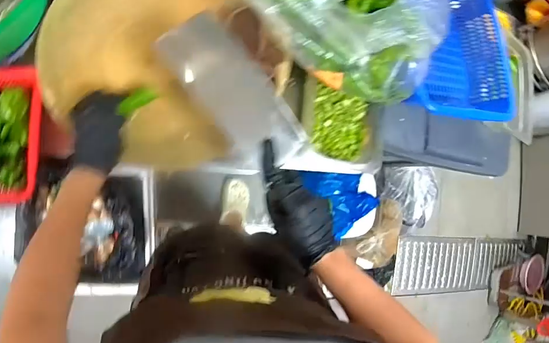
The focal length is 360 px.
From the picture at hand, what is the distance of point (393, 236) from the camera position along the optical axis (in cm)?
141.3

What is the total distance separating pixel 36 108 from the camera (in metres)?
0.496

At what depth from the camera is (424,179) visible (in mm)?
1611

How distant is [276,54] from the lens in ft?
1.892

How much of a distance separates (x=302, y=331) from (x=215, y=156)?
14.97 inches

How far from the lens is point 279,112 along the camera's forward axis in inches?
19.51

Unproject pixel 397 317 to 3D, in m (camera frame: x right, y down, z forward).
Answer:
(0.150, 0.167, 0.382)

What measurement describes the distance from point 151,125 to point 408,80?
440mm

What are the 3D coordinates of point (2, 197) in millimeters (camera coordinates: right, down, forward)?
(-494, 39, 516)

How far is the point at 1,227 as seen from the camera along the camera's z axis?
117.5cm

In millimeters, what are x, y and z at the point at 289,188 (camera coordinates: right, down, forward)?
(20, 21, 454)

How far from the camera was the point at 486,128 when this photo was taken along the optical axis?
833 mm

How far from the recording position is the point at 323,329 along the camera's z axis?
0.253 metres

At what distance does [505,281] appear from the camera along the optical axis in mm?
2075
